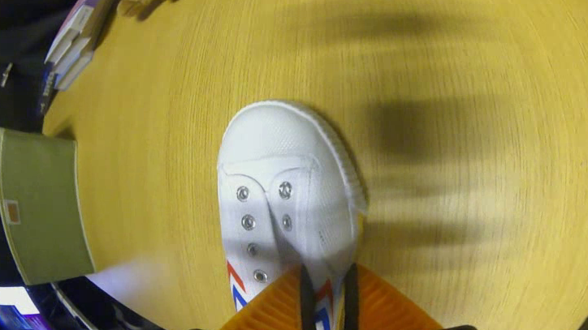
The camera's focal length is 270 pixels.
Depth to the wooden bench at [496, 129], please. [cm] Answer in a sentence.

The wooden bench at [496, 129] appears at a camera distance of 12.3 cm.

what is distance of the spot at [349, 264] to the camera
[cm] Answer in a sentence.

The distance from the camera to the spot at [349, 264] comes out to 13.5 cm.

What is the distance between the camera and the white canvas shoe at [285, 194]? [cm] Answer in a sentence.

The estimated depth of the white canvas shoe at [285, 194] from the camera is 13.9 cm.

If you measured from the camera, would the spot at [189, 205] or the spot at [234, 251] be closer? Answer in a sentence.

Depth-wise, of the spot at [189, 205] and the spot at [234, 251], the nearer is the spot at [234, 251].

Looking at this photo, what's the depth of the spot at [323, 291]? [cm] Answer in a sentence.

From the lens, the spot at [323, 291] is about 12.7 cm away.

